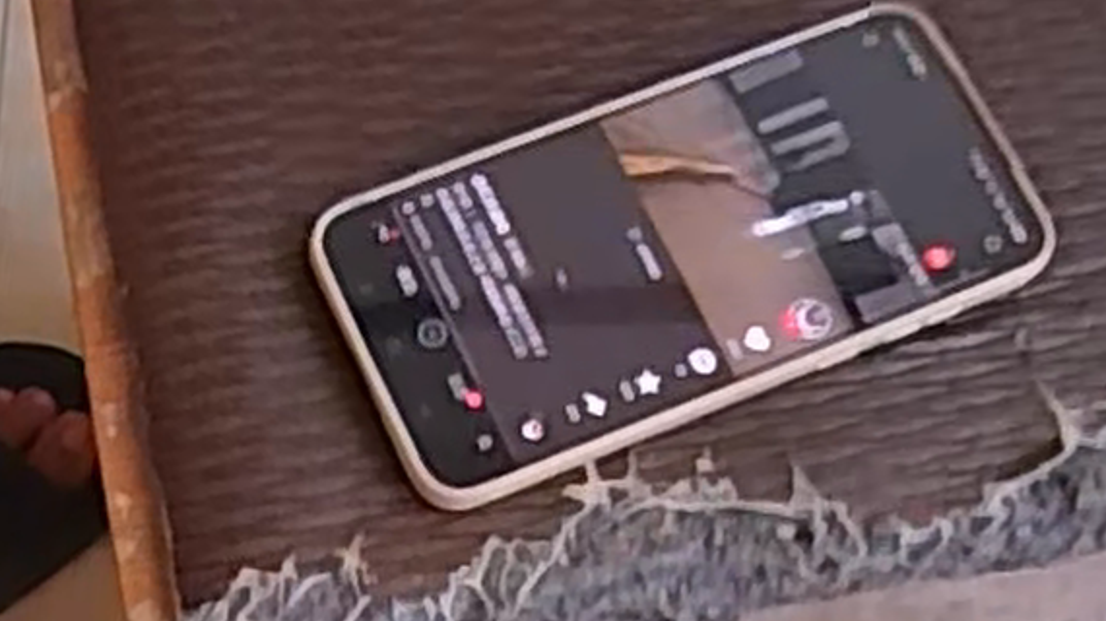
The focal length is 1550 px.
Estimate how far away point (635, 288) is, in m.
0.362
